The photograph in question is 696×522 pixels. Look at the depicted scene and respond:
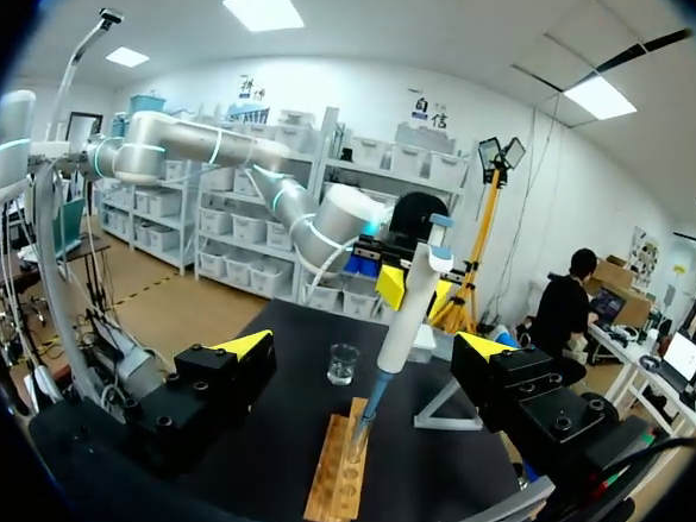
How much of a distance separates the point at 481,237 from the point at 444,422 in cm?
164.1

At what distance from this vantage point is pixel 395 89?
2.053m

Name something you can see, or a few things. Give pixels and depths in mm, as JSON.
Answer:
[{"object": "pipette", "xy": [407, 309], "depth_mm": 196}]

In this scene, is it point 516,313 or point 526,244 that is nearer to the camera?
point 526,244

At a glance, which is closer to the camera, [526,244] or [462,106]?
[462,106]

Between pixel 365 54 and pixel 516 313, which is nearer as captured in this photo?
pixel 365 54

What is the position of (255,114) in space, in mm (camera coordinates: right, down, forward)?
(-1058, -1590, 2301)

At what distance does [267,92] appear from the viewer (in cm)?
223.3

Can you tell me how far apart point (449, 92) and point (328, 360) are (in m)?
2.605

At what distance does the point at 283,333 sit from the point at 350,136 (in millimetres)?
2089

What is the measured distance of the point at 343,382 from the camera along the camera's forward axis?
1.786ft

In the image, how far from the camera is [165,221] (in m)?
2.250

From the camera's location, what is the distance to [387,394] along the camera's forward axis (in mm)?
535

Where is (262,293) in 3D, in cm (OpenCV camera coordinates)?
(-78.0, 29.6, 218.3)

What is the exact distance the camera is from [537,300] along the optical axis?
79.31 inches

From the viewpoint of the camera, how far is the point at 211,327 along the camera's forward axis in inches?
67.23

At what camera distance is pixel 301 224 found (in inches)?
19.41

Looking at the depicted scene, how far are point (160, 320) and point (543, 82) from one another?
152.19 inches
